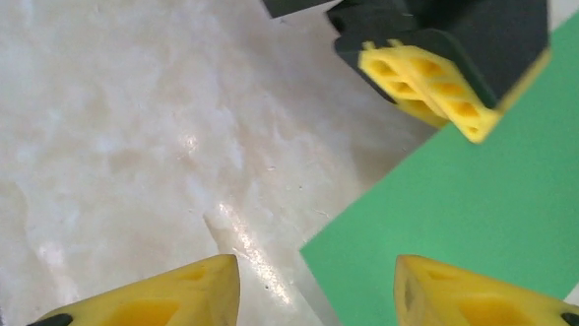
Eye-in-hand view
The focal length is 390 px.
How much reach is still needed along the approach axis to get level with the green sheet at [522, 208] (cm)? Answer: 6.0 cm
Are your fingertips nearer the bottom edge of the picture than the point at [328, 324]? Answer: No
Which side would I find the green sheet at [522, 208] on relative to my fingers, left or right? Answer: Right
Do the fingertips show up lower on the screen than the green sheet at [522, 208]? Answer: Yes
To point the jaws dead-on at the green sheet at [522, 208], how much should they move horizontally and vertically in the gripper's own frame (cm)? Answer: 8.5 cm right; 2.6 cm down
